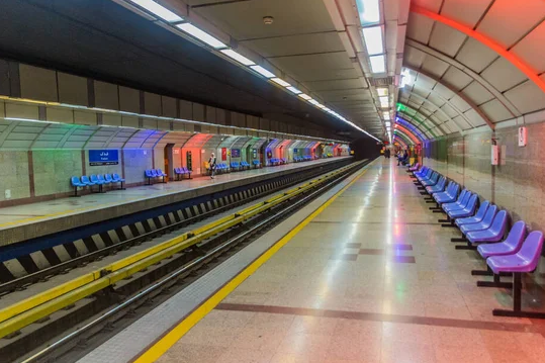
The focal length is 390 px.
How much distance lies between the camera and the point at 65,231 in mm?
7833

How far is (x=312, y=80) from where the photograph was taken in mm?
8122

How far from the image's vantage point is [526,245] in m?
4.17

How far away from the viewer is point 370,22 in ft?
13.5

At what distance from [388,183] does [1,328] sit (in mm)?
17839

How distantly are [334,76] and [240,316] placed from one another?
17.6 feet

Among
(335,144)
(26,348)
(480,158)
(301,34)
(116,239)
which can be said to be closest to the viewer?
(26,348)

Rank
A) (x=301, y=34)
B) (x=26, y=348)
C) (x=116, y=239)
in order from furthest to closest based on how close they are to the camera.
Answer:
(x=116, y=239) > (x=301, y=34) > (x=26, y=348)

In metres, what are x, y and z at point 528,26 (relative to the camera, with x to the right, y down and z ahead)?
(2.20, -1.33, 3.37)

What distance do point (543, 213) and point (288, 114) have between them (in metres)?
14.7

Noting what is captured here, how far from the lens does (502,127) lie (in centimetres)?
591

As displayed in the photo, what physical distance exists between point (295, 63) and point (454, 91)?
297cm

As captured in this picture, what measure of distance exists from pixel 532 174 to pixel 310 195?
12228 millimetres

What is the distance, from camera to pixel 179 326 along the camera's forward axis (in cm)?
378

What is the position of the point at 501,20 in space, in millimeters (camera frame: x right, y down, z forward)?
(2103, -1481, 3608)

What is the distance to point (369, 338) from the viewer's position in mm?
3428

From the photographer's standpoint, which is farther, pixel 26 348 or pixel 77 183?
pixel 77 183

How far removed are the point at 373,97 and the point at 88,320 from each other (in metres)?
8.50

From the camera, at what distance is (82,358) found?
333cm

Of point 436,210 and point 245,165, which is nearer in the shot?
point 436,210

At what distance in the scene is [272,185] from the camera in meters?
22.1

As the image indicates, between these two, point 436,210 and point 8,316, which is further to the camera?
point 436,210

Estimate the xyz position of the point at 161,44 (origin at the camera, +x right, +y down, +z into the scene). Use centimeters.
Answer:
(-180, -221, 628)
